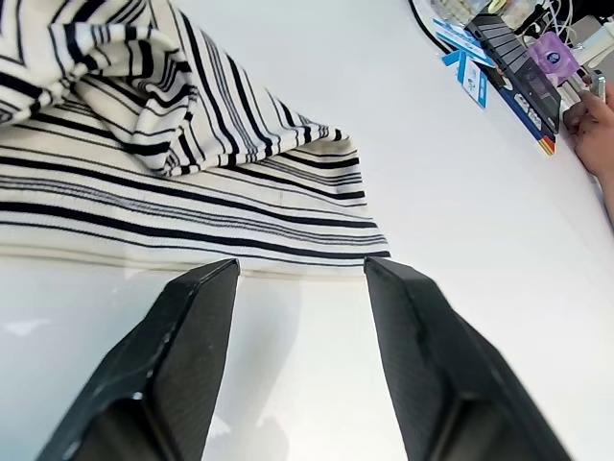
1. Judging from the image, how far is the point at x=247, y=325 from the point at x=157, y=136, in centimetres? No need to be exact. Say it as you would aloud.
nine centimetres
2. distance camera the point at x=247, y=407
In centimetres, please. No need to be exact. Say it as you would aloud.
eleven centimetres
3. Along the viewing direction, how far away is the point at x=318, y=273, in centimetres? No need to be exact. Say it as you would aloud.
fifteen centimetres
